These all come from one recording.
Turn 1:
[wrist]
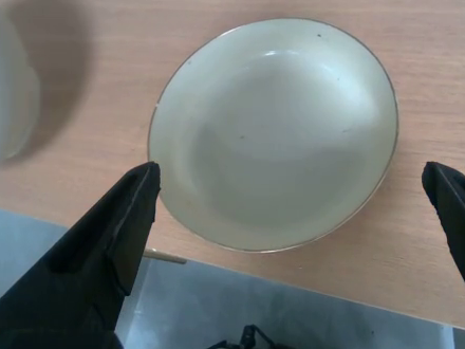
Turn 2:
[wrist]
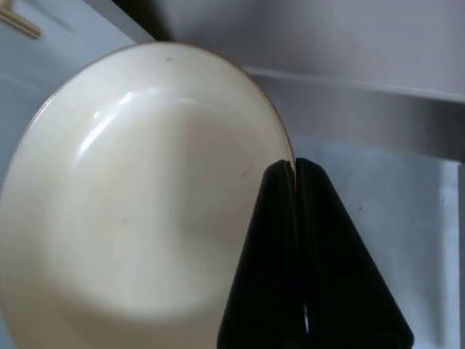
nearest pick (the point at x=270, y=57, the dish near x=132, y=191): dish near x=132, y=191
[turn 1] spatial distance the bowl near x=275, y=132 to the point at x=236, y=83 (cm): 5.4
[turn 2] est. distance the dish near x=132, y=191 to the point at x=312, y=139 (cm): 51.0
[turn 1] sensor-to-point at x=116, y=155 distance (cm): 26.2
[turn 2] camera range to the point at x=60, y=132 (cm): 18.7
